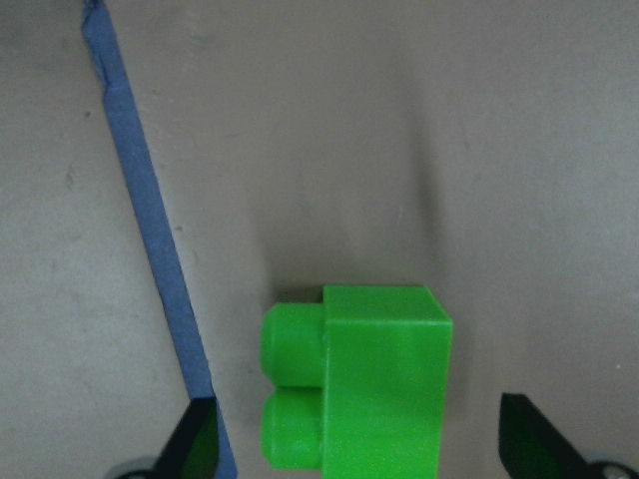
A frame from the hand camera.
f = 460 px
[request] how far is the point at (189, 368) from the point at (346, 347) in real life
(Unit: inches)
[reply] My estimate is 2.7 in.
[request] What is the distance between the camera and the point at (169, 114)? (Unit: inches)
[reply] 5.9 in, roughly.
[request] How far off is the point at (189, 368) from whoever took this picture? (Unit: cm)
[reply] The depth is 17.3 cm.
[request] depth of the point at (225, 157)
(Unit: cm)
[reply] Looks like 15.4 cm.
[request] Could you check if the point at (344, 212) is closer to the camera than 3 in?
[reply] No
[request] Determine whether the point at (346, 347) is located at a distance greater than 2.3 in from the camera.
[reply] Yes
